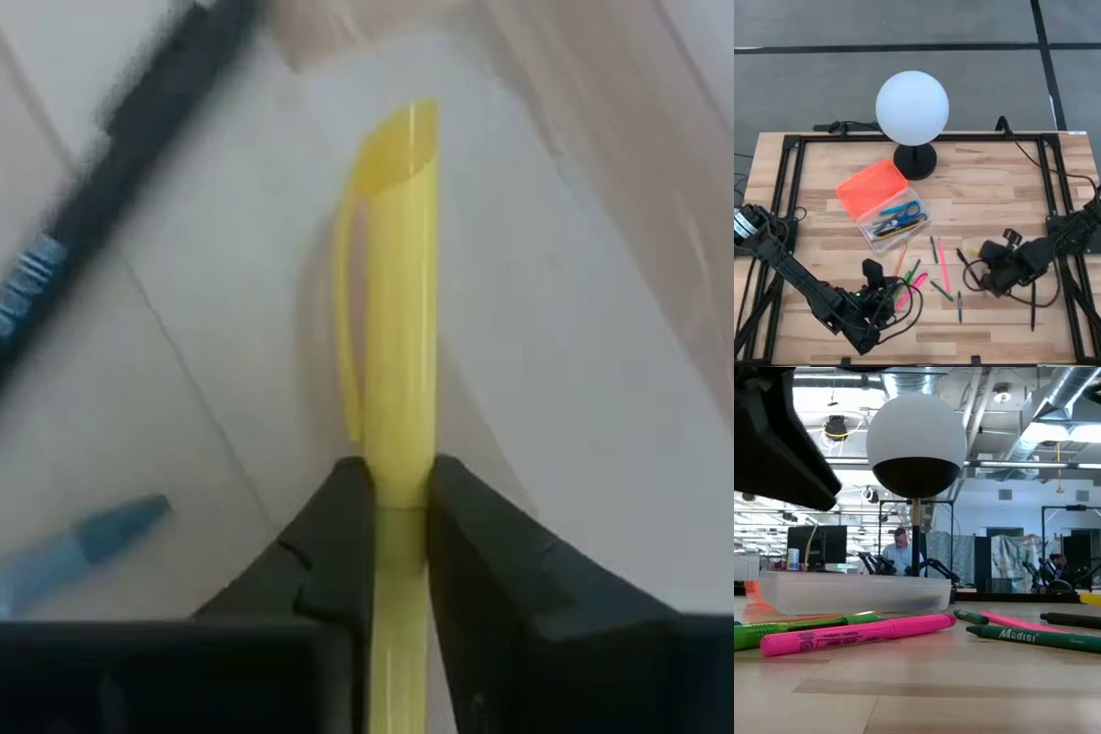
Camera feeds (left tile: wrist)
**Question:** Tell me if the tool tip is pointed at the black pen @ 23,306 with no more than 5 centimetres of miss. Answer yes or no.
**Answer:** No

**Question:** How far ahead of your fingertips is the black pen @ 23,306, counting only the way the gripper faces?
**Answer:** Something like 1 centimetre.

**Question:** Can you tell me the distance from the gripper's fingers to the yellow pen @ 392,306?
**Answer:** roughly 3 centimetres

